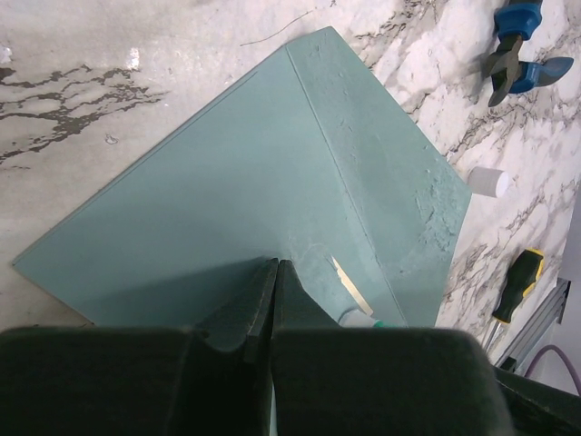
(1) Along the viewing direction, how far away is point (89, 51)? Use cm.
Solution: Around 9.2 centimetres.
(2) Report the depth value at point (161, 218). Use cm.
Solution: Around 11.7 centimetres.
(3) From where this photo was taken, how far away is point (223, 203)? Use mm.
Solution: Around 131 millimetres.
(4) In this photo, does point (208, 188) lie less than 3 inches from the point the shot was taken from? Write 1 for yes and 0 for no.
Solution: 0
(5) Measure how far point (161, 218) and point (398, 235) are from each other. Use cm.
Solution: Around 14.1 centimetres.
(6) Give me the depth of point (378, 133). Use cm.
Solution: Around 17.5 centimetres.
